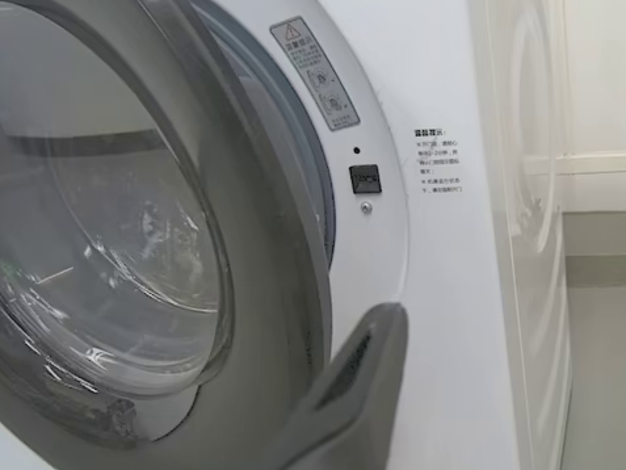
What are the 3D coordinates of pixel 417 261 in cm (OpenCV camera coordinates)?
(7.8, 2.0, 49.7)

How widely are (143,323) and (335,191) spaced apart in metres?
0.233

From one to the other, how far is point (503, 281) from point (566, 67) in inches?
42.44

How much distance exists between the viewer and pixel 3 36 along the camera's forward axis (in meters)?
0.561

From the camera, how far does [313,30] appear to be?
1.601 feet

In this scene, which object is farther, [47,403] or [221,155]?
[47,403]

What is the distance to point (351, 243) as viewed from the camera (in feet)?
1.769

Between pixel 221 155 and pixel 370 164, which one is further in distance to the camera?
pixel 370 164

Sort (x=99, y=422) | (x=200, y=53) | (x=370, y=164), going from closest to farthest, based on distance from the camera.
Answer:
(x=200, y=53)
(x=370, y=164)
(x=99, y=422)

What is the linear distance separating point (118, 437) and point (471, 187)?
0.388 meters

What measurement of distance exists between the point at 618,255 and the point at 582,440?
0.535 metres

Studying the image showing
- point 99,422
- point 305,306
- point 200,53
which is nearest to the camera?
point 200,53

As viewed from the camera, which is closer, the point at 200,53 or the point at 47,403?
the point at 200,53

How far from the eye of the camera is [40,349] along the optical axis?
0.668 m

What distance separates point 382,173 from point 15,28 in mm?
279

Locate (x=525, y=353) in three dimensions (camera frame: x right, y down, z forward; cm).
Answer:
(18.3, 10.6, 54.9)

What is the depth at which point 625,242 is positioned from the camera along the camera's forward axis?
1.272 m

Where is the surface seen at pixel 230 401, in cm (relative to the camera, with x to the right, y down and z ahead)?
(-6.2, 12.8, 53.0)

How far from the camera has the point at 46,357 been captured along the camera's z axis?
66.5 centimetres

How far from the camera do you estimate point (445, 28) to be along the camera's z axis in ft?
1.404

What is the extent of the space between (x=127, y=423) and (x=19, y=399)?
121mm

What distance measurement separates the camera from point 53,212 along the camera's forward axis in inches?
26.62

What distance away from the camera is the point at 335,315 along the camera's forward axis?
56.5 centimetres
